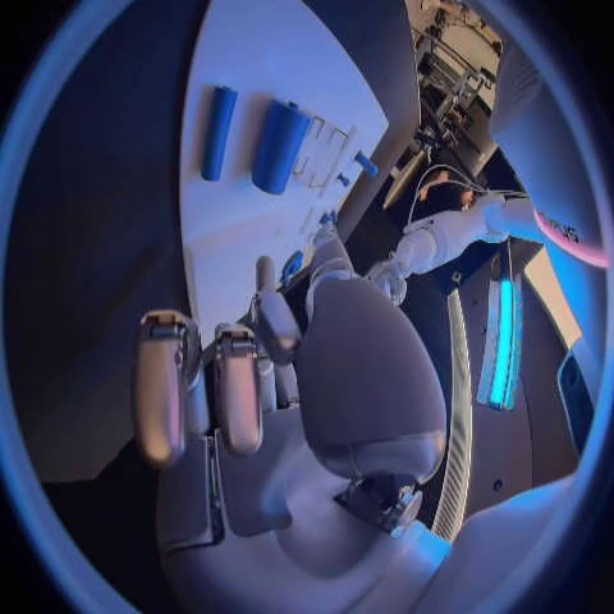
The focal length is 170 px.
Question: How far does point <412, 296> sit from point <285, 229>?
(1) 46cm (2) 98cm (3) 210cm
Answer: (3) 210cm

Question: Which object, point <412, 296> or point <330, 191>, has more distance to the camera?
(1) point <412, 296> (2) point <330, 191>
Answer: (1) point <412, 296>

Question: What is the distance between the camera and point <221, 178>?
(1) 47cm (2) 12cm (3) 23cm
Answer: (2) 12cm

